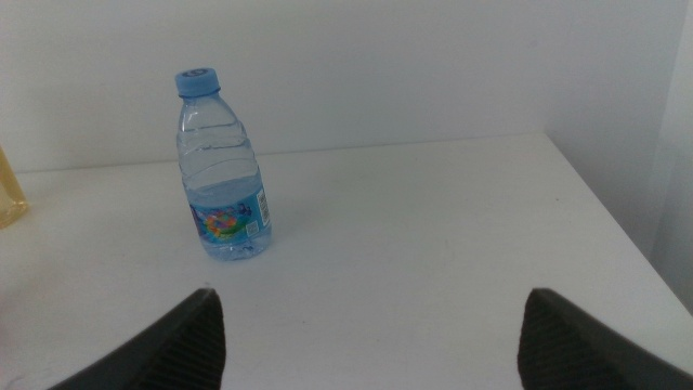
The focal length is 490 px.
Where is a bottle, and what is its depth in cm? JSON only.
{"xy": [220, 169], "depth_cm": 41.0}
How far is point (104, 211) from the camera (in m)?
0.550
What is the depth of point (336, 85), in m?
0.616
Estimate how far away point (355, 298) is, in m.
0.389
